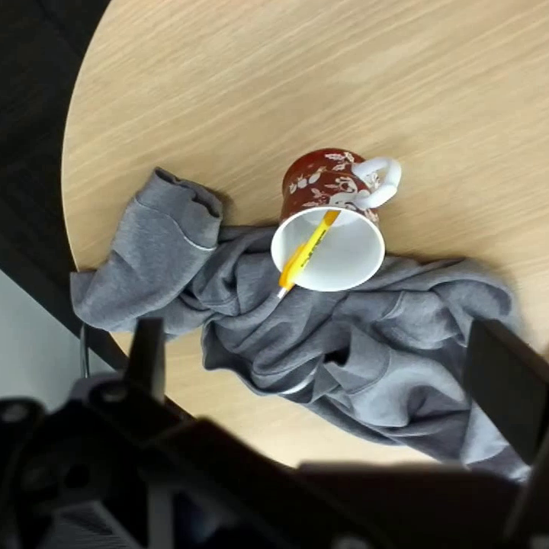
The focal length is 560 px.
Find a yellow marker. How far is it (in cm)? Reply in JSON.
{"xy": [300, 258], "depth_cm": 47.7}
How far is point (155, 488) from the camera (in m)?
0.096
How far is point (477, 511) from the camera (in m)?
0.086
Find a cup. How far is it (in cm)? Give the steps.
Position in the image: (334, 181)
Opposite edges: (320, 290), (347, 151)
Size in pixels = √((347 − 320)² + (290 − 151)²) = 142 px
True size ≈ 12.4 cm
Distance = focal length × true size ÷ size in pixels = 560 × 12.4 ÷ 142 = 48.9 cm
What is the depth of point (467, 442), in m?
0.620
